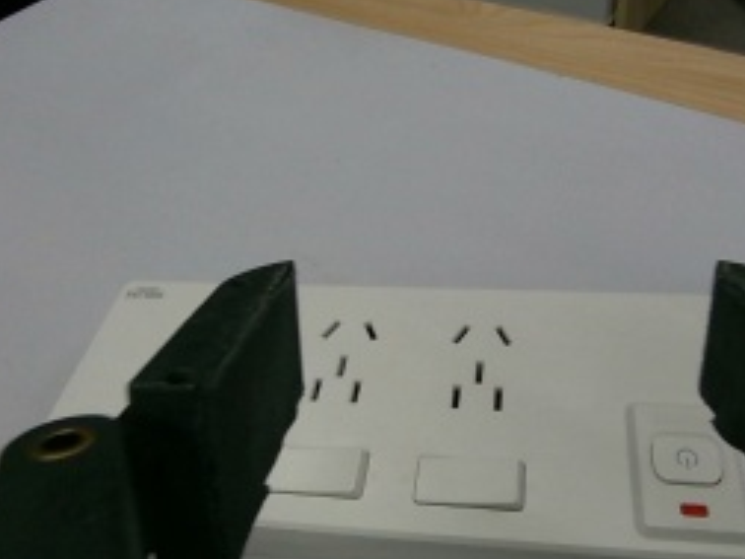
Q: How long is it, the power button at pixel (687, 465)?
1: 3cm 2: 12cm 3: 6cm 4: 2cm
A: 4
Q: In this image, is the power button at pixel (687, 465) narrower than 3cm?
1: Yes 2: No
A: 1
Q: Estimate, in the real 3D scene, the distance from the power button at pixel (687, 465) to the strip at pixel (471, 424). Give it in cm. A rough figure will do.
A: 6cm
